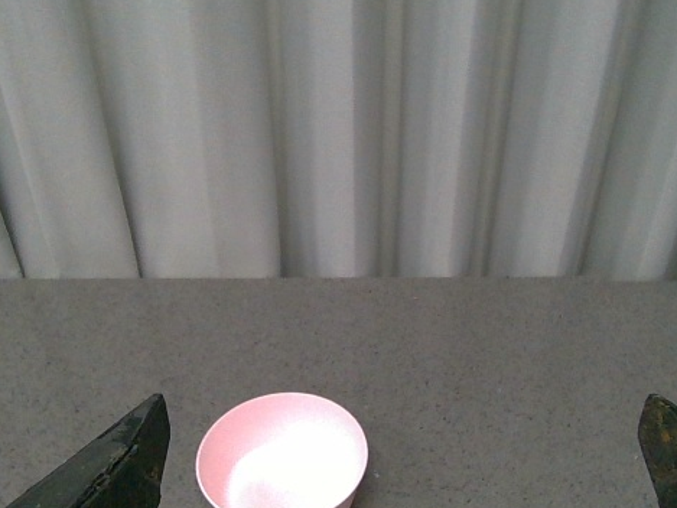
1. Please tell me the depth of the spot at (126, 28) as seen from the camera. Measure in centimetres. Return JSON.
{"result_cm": 58.5}
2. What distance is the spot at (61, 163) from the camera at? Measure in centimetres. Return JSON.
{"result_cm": 63.7}
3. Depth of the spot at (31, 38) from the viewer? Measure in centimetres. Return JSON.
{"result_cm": 57.3}
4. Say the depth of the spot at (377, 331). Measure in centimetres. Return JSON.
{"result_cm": 61.9}
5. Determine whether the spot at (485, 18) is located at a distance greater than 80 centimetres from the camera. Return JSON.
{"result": false}
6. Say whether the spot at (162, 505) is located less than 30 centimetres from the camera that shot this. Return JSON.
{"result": false}
